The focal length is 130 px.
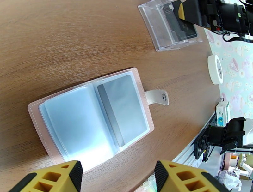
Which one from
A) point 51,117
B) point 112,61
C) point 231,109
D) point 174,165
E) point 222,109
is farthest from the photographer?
point 231,109

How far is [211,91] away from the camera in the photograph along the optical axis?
0.388m

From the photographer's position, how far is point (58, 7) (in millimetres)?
134

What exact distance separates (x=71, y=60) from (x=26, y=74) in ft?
0.192

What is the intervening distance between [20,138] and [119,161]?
13.6 centimetres

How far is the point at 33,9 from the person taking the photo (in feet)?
0.377

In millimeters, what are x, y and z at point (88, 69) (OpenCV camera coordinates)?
(-39, -37, 159)

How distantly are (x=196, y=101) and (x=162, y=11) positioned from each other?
0.771ft

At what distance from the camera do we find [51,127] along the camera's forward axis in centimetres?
12.4

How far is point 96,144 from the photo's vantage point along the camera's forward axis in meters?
0.148

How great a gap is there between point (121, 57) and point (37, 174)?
0.173 meters

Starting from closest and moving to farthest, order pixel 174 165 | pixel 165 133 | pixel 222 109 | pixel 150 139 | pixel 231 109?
pixel 174 165
pixel 150 139
pixel 165 133
pixel 222 109
pixel 231 109

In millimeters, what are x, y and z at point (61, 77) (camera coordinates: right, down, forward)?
(-67, -25, 140)

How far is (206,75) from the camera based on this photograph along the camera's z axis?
36.7cm

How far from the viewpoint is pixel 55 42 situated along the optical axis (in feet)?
0.445

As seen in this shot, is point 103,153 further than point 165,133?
No

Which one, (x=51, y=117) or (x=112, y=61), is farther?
(x=112, y=61)

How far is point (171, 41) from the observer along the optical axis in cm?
21.8

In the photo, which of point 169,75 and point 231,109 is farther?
point 231,109

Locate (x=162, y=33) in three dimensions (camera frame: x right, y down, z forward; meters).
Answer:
(0.082, -0.128, 0.225)

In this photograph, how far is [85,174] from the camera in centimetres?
14.8

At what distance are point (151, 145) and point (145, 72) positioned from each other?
0.122m

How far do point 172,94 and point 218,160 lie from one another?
0.601 metres
